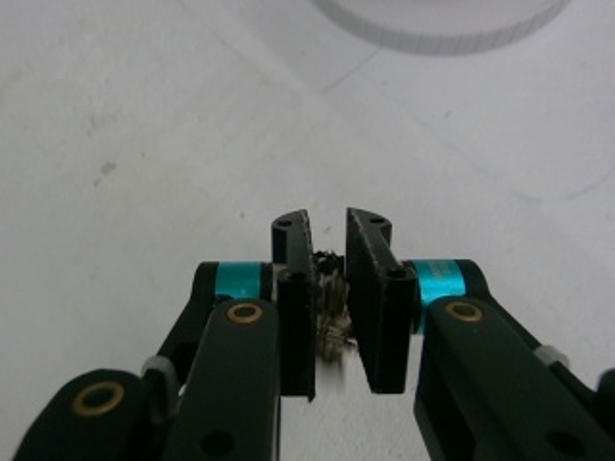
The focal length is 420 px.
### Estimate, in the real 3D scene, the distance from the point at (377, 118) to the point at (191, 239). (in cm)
11.7 cm

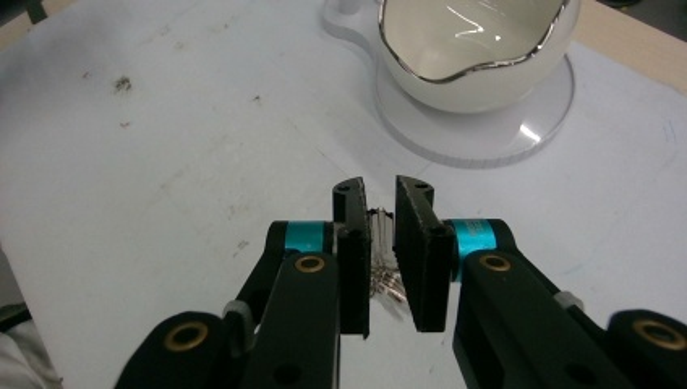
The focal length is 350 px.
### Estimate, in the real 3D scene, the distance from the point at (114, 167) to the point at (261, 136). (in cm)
14.4 cm

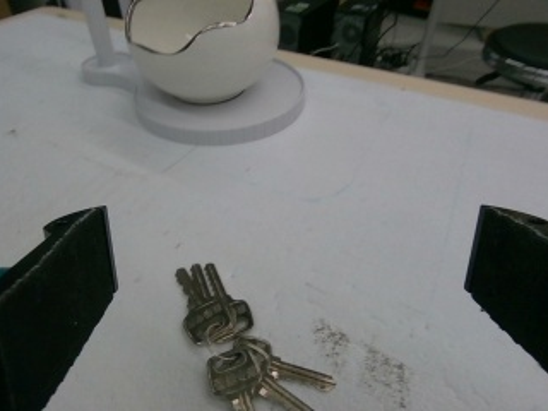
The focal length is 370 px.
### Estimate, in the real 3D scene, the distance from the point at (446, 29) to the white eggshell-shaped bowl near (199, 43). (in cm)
210.0 cm

